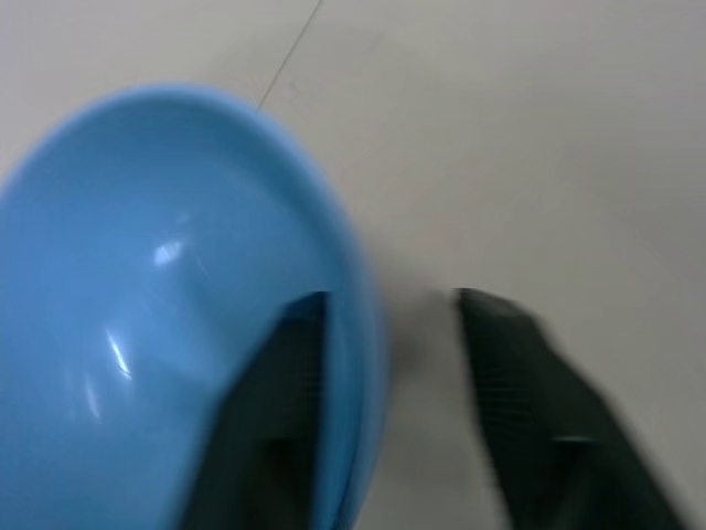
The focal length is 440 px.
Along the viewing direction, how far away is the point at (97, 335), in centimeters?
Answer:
Maybe 14.4 cm.
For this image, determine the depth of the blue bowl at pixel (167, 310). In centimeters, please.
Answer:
Looks like 14.2 cm.
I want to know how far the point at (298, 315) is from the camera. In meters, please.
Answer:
0.083 m, roughly.
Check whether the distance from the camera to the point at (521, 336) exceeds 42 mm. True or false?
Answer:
true
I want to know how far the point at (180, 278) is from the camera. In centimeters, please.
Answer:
Roughly 13.9 cm from the viewpoint.
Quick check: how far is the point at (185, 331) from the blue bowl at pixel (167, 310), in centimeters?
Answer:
That's roughly 1.0 cm.
